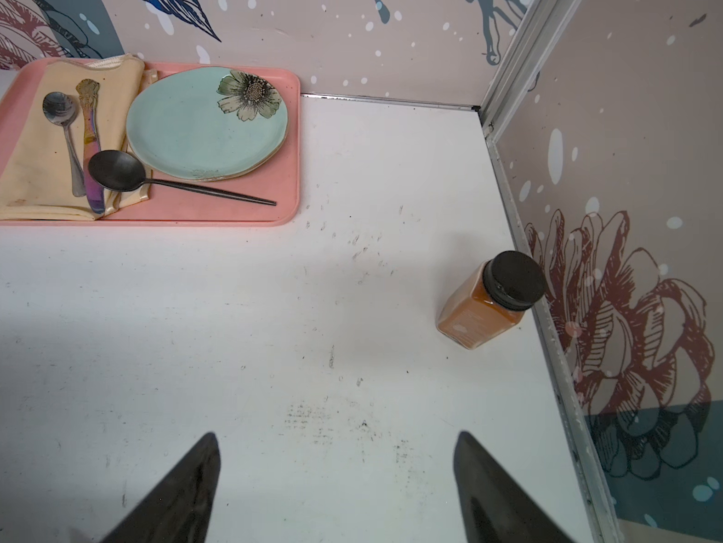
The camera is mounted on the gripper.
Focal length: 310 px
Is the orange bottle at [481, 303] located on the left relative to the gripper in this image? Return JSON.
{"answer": false}
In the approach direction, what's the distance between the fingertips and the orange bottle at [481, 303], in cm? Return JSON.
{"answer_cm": 15.0}
